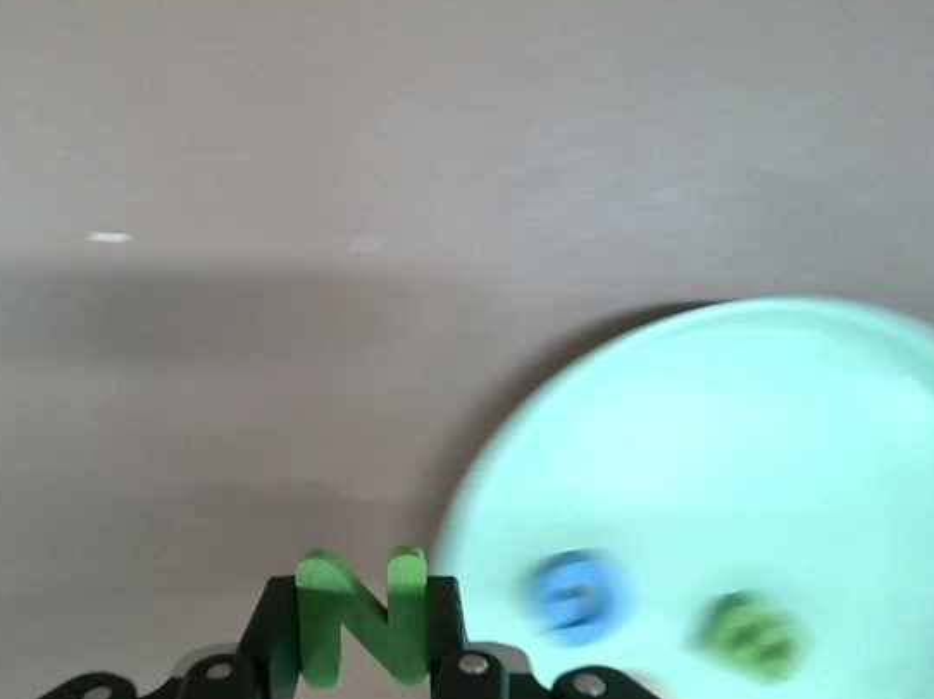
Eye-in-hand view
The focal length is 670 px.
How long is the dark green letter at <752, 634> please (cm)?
Maybe 3.4 centimetres.
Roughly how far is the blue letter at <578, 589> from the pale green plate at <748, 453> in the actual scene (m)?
Roughly 0.073 metres in a straight line.
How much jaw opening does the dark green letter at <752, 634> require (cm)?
2.4 centimetres
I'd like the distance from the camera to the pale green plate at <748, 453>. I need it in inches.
I'd say 8.7 inches.
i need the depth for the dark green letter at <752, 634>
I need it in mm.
About 227 millimetres from the camera.
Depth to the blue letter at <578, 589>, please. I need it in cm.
Roughly 22.5 centimetres from the viewpoint.
